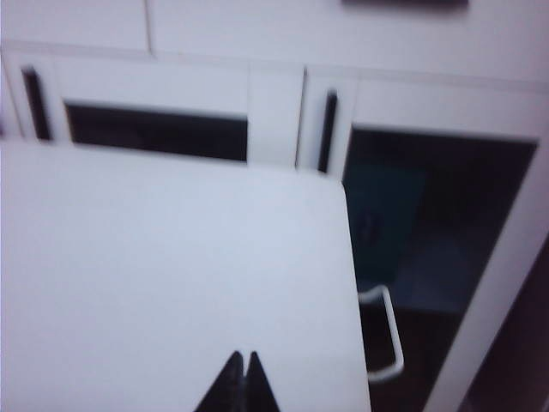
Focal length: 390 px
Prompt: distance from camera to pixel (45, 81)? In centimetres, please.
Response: 53.1 centimetres.

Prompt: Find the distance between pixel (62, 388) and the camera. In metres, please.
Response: 0.224 metres.

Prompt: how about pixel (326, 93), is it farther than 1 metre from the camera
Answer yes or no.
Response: No.

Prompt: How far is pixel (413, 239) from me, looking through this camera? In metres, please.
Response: 0.670 metres.

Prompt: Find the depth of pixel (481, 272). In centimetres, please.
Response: 65.4 centimetres.

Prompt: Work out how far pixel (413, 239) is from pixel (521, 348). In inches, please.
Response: 11.7 inches.

